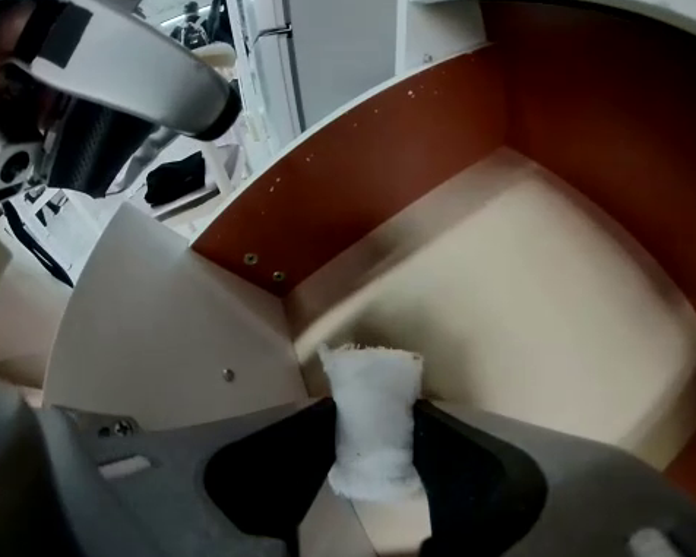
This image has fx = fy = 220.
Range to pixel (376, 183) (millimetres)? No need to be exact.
169mm
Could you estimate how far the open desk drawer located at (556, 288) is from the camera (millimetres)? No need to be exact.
108mm
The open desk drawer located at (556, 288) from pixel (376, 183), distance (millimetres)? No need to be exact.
152mm
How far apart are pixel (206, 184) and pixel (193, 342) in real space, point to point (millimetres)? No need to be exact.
443mm
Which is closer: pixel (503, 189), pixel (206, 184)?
pixel (503, 189)
